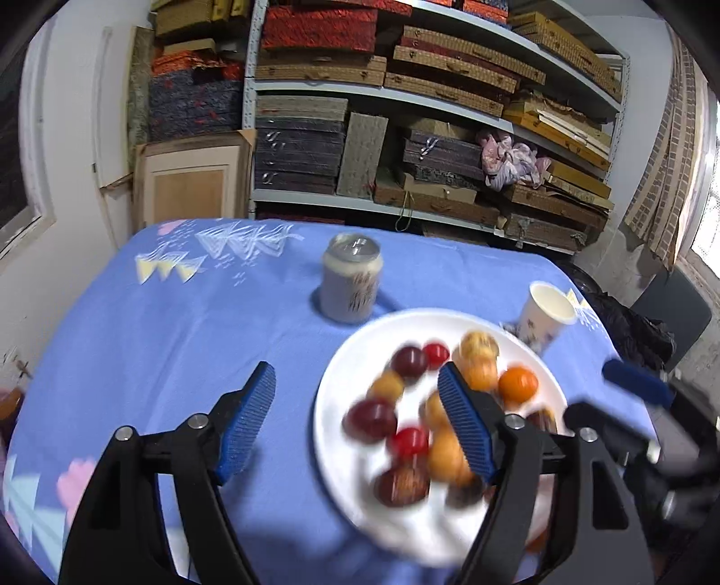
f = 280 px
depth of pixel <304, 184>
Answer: around 117.6cm
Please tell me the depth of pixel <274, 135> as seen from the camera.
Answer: around 101.9cm
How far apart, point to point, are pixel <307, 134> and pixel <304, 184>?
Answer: around 23.7cm
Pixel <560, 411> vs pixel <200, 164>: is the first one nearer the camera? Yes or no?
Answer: yes
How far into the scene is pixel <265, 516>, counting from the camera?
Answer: around 14.9cm
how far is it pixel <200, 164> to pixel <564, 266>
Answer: around 190.2cm
